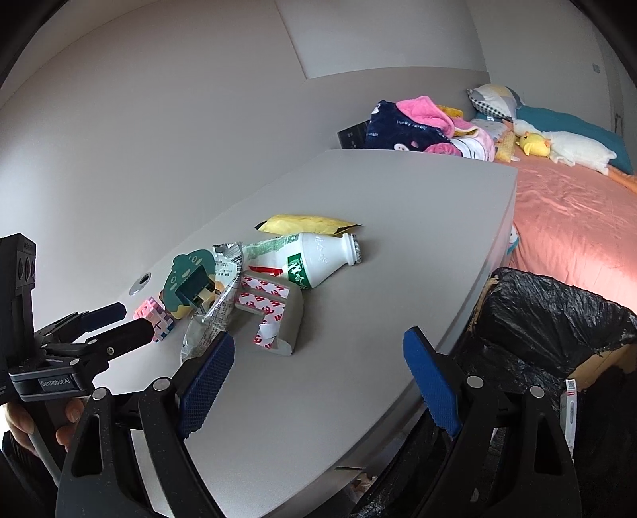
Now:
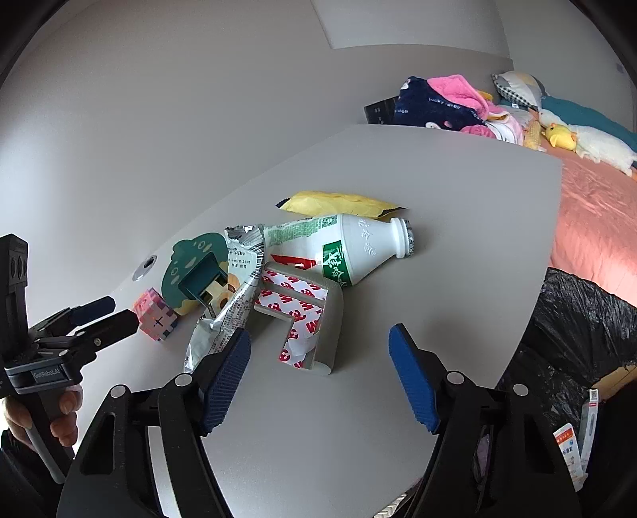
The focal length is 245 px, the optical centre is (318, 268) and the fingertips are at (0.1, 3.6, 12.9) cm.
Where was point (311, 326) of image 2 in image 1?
[278, 317]
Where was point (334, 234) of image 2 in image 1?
[295, 248]
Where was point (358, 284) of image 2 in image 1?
[316, 287]
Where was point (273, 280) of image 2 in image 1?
[250, 284]
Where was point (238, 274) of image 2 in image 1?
[223, 281]
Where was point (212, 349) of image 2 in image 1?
[194, 350]
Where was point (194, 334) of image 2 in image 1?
[189, 327]
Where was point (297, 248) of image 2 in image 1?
[269, 260]
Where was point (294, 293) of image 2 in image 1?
[266, 294]
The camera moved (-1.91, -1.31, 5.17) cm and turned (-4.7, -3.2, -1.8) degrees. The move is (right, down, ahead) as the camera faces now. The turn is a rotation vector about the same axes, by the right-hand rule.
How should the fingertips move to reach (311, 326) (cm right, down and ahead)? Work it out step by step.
In image 1: (278, 317)
Lens distortion: small
With the camera's turn undone = (278, 317) rotated by (4.7, 3.2, 1.8) degrees = (291, 295)
Parallax in y = 295 − 326 = -31 px
Pixels from centre = 295 − 268 = 27 px
Depth = (focal length × move down − pixels from centre × move ahead) / parallax = (245 × (-1.31) − 27 × 5.17) / (-31) = (-320.95 − 139.59) / (-31) = -460.54 / (-31) = 14.9 cm
Right of the camera = (x − centre x) × depth / focal length = (311 − 318) × 14.9 / 245 = -0.4 cm
Down from the camera = (y − centre y) × depth / focal length = (326 − 268) × 14.9 / 245 = 3.5 cm
From the fingertips = (right, down, depth) − fingertips = (-0.4, 3.5, 14.9) − (0.1, 3.6, 12.9) = (-0.5, -0.1, 2.0) cm
Between the fingers? no
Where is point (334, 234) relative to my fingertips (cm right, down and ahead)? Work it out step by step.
In image 1: (295, 248)
Lens distortion: small
With the camera's turn undone = (295, 248) rotated by (4.7, 3.2, 1.8) degrees = (310, 227)
Parallax in x = 310 − 334 = -24 px
Pixels from centre = 310 − 318 = -8 px
Depth = (focal length × move right − pixels from centre × move ahead) / parallax = (245 × (-1.91) − (-8) × 5.17) / (-24) = (-467.95 − (-41.36)) / (-24) = -426.59 / (-24) = 17.8 cm
Right of the camera = (x − centre x) × depth / focal length = (334 − 318) × 17.8 / 245 = 1.2 cm
Down from the camera = (y − centre y) × depth / focal length = (234 − 268) × 17.8 / 245 = -2.5 cm
From the fingertips = (right, down, depth) − fingertips = (1.2, -2.5, 17.8) − (0.1, 3.6, 12.9) = (1.1, -6.1, 4.9) cm
Between the fingers? no
